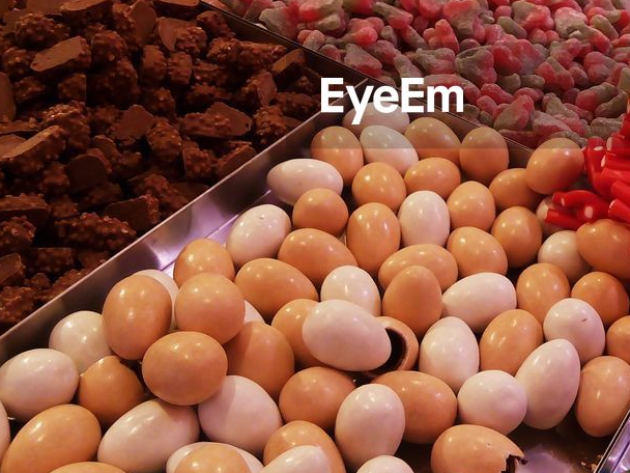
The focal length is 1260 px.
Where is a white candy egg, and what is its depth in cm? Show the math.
Position in the image: (148, 437)
Edge pixels: (97, 461), (194, 415)
Size in pixels = √((194 - 97)² + (461 - 415)²) = 107 px
True size ≈ 5.1 cm
Depth = focal length × true size / size in pixels = 1260 × 5.1 / 107 = 60.1 cm
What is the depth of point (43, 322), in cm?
65.3
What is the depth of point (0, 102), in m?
0.73
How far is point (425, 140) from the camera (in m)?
0.78
